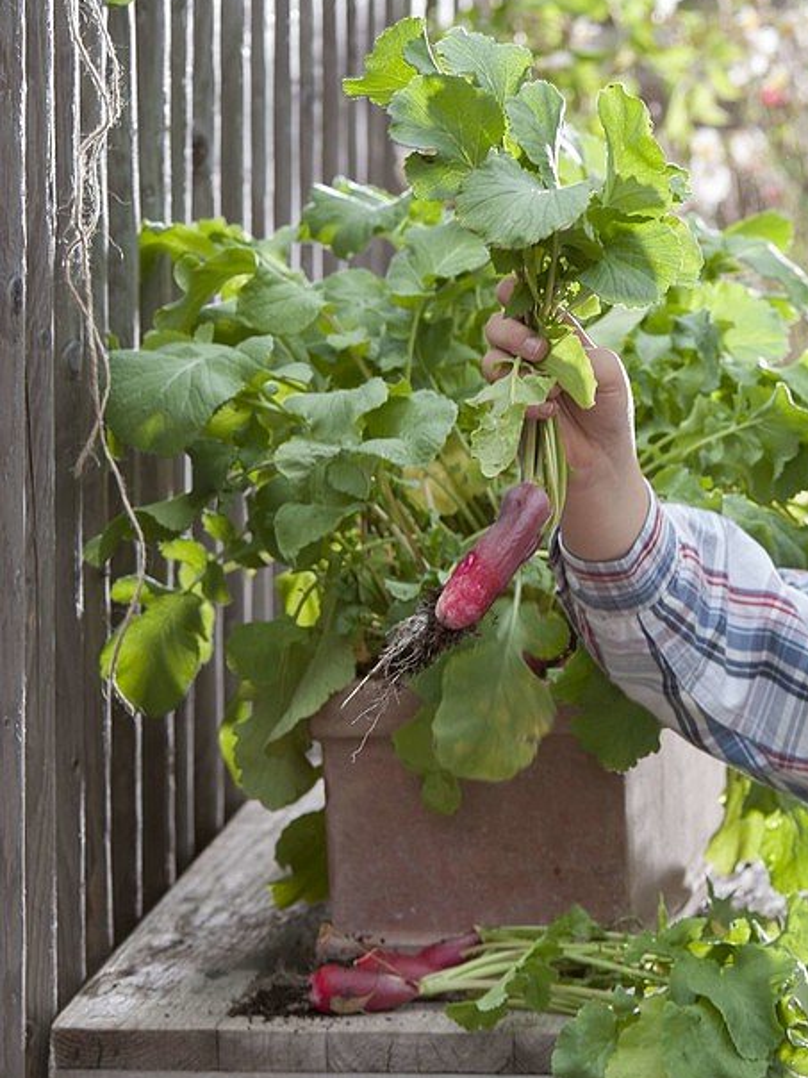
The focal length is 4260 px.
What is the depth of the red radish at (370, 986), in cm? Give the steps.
Edges: (309, 988), (417, 993)
True size ≈ 7.8 cm
Size in the image = sqrt((417 - 309)^2 + (993 - 988)^2) = 108 px
Depth = focal length * true size / size in the image = 4260 * 7.8 / 108 = 307.7 cm
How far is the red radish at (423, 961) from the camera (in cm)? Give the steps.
Edges: (352, 967), (476, 951)
True size ≈ 9.3 cm
Size in the image = sqrt((476 - 352)^2 + (967 - 951)^2) = 125 px
Depth = focal length * true size / size in the image = 4260 * 9.3 / 125 = 316.9 cm
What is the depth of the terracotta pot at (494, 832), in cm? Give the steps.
Edges: (325, 821), (723, 793)
True size ≈ 30.2 cm
Size in the image = sqrt((723 - 325)^2 + (821 - 793)^2) = 399 px
Depth = focal length * true size / size in the image = 4260 * 30.2 / 399 = 322.4 cm
